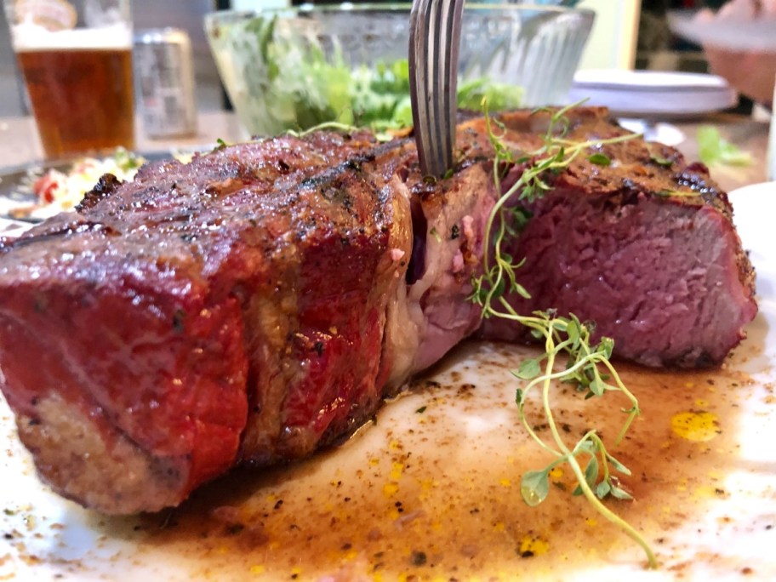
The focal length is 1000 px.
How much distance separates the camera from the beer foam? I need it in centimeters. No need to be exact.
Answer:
about 72 cm
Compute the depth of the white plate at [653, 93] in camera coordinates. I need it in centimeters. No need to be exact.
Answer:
about 88 cm
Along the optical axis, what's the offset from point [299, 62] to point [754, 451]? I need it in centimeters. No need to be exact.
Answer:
about -32 cm
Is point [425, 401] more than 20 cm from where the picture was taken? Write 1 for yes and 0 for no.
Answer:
1
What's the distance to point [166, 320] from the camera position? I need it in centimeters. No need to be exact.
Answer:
about 33 cm
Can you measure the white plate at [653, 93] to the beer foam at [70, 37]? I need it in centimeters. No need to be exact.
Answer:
about 49 cm
